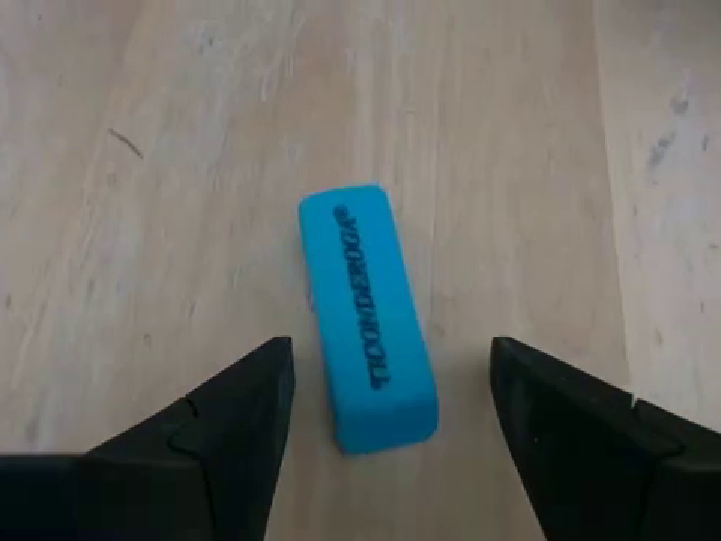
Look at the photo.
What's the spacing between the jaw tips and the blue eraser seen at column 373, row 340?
Roughly 8 millimeters.
